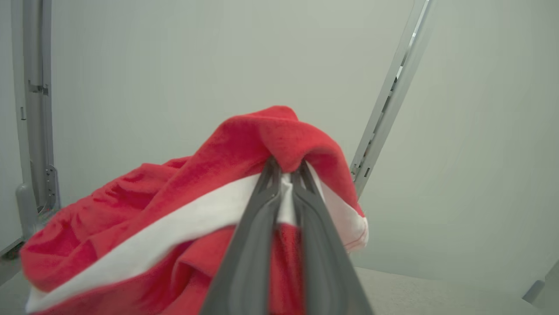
how far is it the spot at (348, 88) to the spot at (352, 139)
Answer in cm. Leave out the unit.
16.1

how far is it the spot at (483, 54) to the spot at (42, 195)
Answer in cm. Leave out the unit.
146.4

how far is it the spot at (443, 50) to the spot at (507, 148)
Answer in cm. Leave out the unit.
42.4

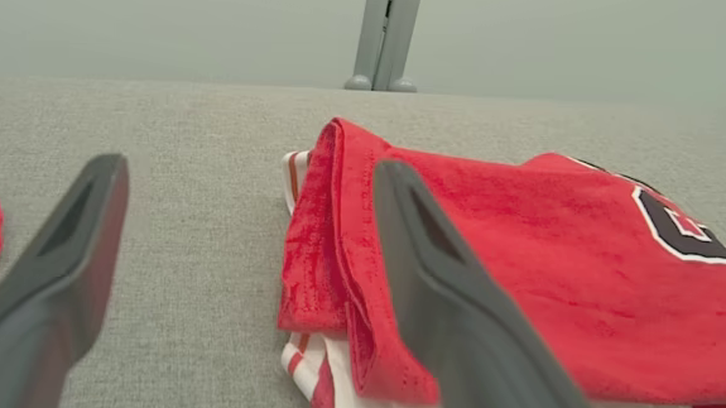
how far is it the spot at (625, 279) to the spot at (150, 193)
Answer in cm. Leave out the unit.
23.6

how far is it the spot at (299, 77) to the spot at (717, 37)
Answer in cm. Leave out the unit.
61.8

how far is it the spot at (24, 297) to the spot at (436, 161)
Answer in cm. Leave out the unit.
26.2

